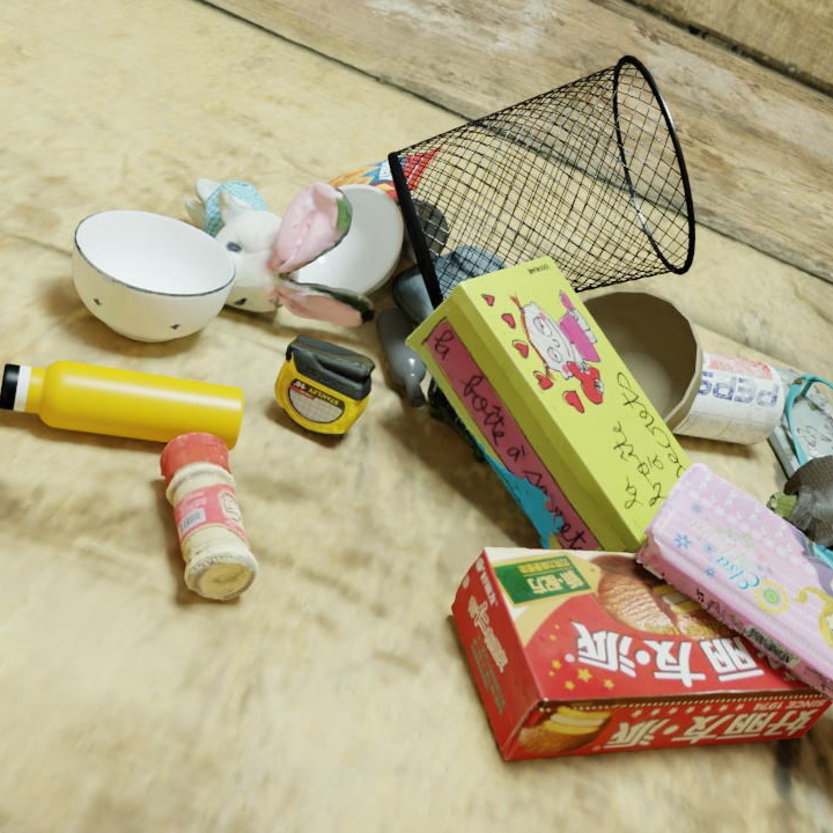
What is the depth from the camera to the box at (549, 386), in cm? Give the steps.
Edges: (459, 283), (638, 548)
Actual size across the line of sight ≈ 23.4 cm
Size in pixels = √((638 - 459)² + (548 - 283)²) = 320 px
Focal length ≈ 1060 px
Distance from the camera = focal length · actual size / size in pixels = 1060 · 23.4 / 320 = 77.5 cm
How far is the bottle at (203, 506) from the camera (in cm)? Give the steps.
Edges: (189, 433), (226, 601)
Actual size across the line of sight ≈ 10.3 cm
Size in pixels = √((226 - 189)² + (601 - 433)²) = 172 px
Distance from the camera = focal length · actual size / size in pixels = 1060 · 10.3 / 172 = 63.5 cm
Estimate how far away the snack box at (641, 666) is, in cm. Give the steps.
Edges: (490, 723), (826, 697)
Actual size across the line of sight ≈ 21.5 cm
Size in pixels = √((826 - 490)² + (723 - 697)²) = 337 px
Distance from the camera = focal length · actual size / size in pixels = 1060 · 21.5 / 337 = 67.6 cm
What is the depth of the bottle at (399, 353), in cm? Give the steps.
Edges: (390, 308), (416, 407)
Actual size across the line of sight ≈ 8.4 cm
Size in pixels = √((416 - 390)² + (407 - 308)²) = 102 px
Distance from the camera = focal length · actual size / size in pixels = 1060 · 8.4 / 102 = 87.3 cm
